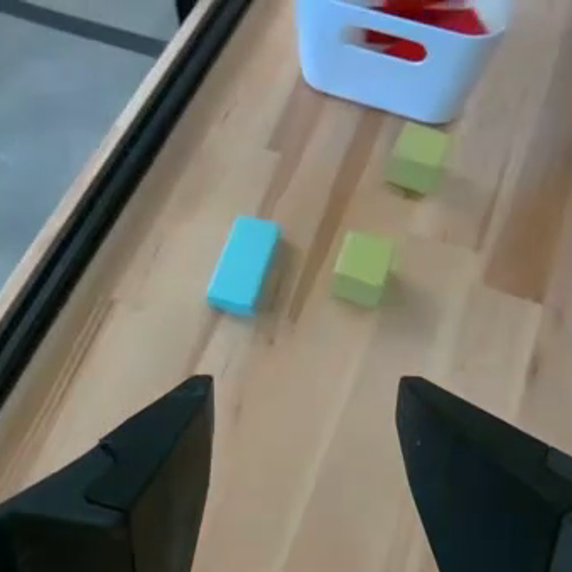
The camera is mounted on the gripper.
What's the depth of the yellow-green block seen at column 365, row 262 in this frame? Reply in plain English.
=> The depth of the yellow-green block seen at column 365, row 262 is 30.7 centimeters.
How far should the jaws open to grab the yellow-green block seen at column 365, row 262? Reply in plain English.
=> The yellow-green block seen at column 365, row 262 is approximately 2.9 centimeters in width.
